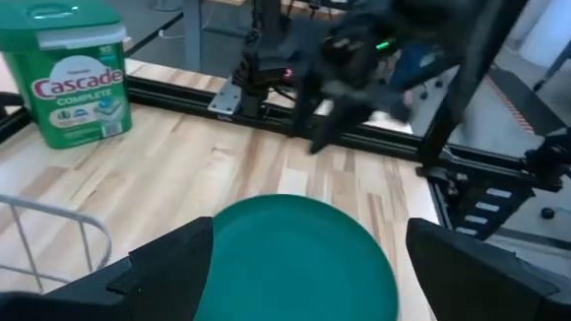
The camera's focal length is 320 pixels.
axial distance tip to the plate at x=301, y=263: 25.9cm.
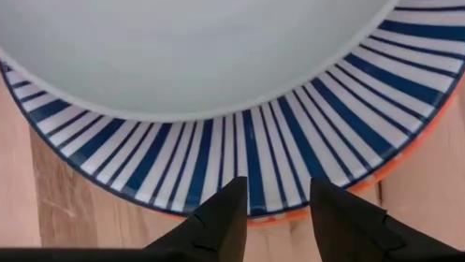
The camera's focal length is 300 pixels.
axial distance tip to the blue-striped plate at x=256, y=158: 2.2cm.
